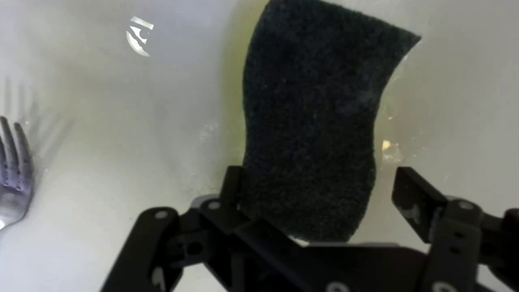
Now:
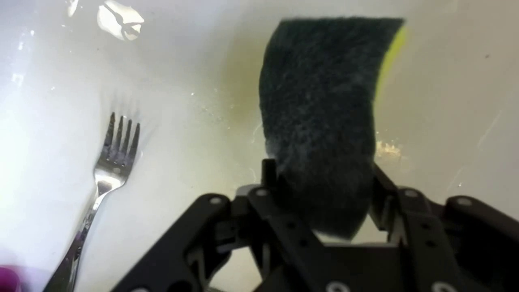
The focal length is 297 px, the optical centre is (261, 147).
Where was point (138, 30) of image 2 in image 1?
out of view
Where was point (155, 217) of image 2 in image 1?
[75, 263]
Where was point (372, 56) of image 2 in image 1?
moved
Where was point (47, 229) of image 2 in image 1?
out of view
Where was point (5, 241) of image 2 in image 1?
out of view
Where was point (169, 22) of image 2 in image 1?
out of view
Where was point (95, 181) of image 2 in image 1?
out of view
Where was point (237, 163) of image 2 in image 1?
[194, 183]
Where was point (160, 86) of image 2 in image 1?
[66, 64]
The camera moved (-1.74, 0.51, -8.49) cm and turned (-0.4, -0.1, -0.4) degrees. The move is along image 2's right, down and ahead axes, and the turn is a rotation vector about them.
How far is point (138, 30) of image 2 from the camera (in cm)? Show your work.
Match in image 1: out of view, so can't triangulate
Depth by eye: about 22.1 cm
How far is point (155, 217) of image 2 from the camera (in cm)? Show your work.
Match in image 1: (75, 263)
Lens distortion: small
With the camera's turn undone = (75, 263) rotated by (0.4, 0.1, 0.4) degrees = (75, 259)
Parallax in x = 75 - 155 = -80 px
Pixels from centre = 75 - 261 = -186 px
Depth = (focal length * move right - pixels from centre * move ahead) / parallax = (297 * (-1.74) - (-186) * (-8.49)) / (-80) = (-516.78 - 1579.14) / (-80) = -2095.92 / (-80) = 26.2 cm
